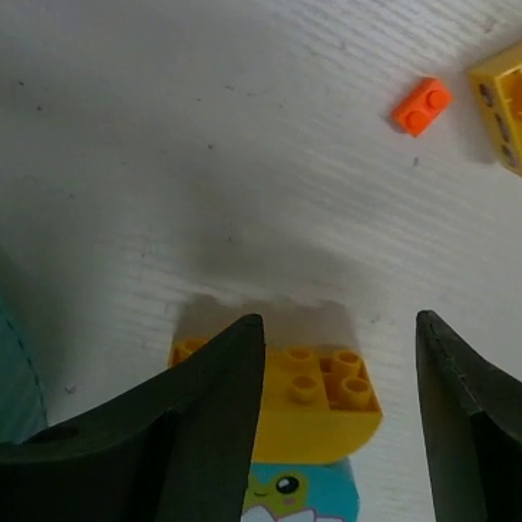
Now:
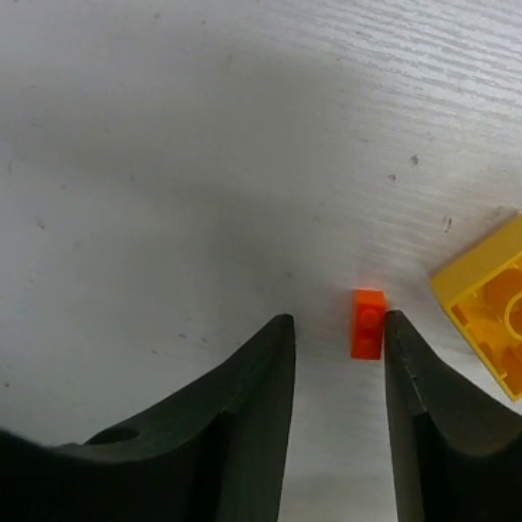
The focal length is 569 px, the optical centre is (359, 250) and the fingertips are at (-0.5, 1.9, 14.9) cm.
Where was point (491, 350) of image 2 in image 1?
[519, 132]
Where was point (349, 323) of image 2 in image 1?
[399, 101]
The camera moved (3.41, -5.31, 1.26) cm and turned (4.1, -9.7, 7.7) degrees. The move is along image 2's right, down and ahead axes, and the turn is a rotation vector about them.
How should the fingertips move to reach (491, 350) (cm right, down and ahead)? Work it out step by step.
Same point in image 1: (519, 132)
Lens distortion: small
Without the rotation = (519, 132) rotated by (-4.1, 9.7, -7.7) degrees = (610, 140)
Parallax in y = 140 - 350 = -210 px
Pixels from centre = 140 - 250 = -110 px
Depth = (focal length * move down - pixels from centre * move ahead) / parallax = (569 * (-5.31) - (-110) * 1.26) / (-210) = (-3021.39 - (-138.6)) / (-210) = -2882.79 / (-210) = 13.7 cm
Right of the camera = (x - centre x) * depth / focal length = (491 - 359) * 13.7 / 569 = 3.2 cm
Down from the camera = (y - centre y) * depth / focal length = (350 - 250) * 13.7 / 569 = 2.4 cm
From the fingertips = (right, down, depth) - fingertips = (3.2, 2.4, 13.7) - (-0.5, 1.9, 14.9) = (3.7, 0.5, -1.2) cm
If I closed now, would that point be between the fingertips? maybe
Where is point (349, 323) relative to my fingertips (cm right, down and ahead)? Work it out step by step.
Same point in image 1: (399, 101)
Lens distortion: small
Without the rotation = (399, 101) rotated by (-4.1, 9.7, -7.7) degrees = (478, 130)
Parallax in y = 130 - 323 = -193 px
Pixels from centre = 130 - 250 = -120 px
Depth = (focal length * move down - pixels from centre * move ahead) / parallax = (569 * (-5.31) - (-120) * 1.26) / (-193) = (-3021.39 - (-151.2)) / (-193) = -2870.19 / (-193) = 14.9 cm
Right of the camera = (x - centre x) * depth / focal length = (349 - 359) * 14.9 / 569 = -0.3 cm
Down from the camera = (y - centre y) * depth / focal length = (323 - 250) * 14.9 / 569 = 1.9 cm
From the fingertips = (right, down, depth) - fingertips = (-0.3, 1.9, 14.9) - (-0.5, 1.9, 14.9) = (0.2, 0.0, 0.0) cm
If I closed now, would that point be between the fingertips? yes
